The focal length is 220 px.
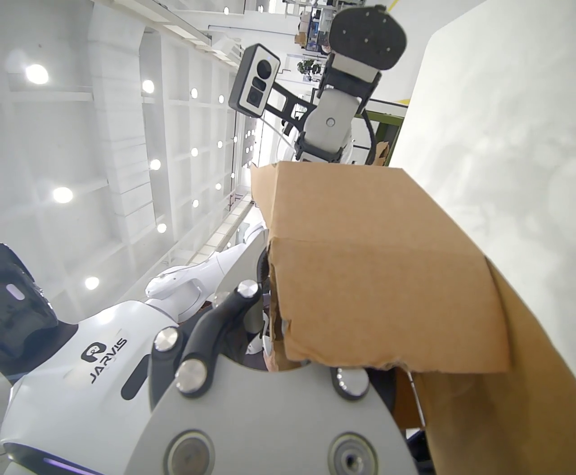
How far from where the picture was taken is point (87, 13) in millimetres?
2990

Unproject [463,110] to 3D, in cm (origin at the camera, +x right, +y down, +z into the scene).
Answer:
(30.1, -18.6, 31.6)

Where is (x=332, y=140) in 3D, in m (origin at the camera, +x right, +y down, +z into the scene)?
(0.055, -0.086, 0.212)

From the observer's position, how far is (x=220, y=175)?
703.0cm

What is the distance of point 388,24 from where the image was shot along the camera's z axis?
0.136 metres

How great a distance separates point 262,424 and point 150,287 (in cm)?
58.9

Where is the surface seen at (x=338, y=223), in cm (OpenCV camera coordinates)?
(2.3, -0.1, 8.1)

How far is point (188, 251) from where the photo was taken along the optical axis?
6204 mm

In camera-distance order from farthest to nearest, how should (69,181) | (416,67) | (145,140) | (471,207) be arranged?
(145,140) → (69,181) → (416,67) → (471,207)

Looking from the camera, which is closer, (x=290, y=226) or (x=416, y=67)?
(x=290, y=226)

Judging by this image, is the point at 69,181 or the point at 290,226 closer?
the point at 290,226

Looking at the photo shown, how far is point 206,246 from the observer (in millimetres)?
6568

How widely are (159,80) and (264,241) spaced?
567.5cm

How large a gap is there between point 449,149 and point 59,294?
17.604ft

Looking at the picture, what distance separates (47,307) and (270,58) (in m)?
0.577

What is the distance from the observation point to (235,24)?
15.092 ft

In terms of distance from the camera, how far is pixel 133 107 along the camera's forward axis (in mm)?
4039

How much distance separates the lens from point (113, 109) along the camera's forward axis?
12.177 ft

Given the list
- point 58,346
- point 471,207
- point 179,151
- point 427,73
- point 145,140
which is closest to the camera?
point 471,207

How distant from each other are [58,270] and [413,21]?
5967 millimetres

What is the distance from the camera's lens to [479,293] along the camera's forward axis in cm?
6.5

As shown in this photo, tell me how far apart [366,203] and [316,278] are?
1.78 inches

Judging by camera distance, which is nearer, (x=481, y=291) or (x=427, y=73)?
(x=481, y=291)
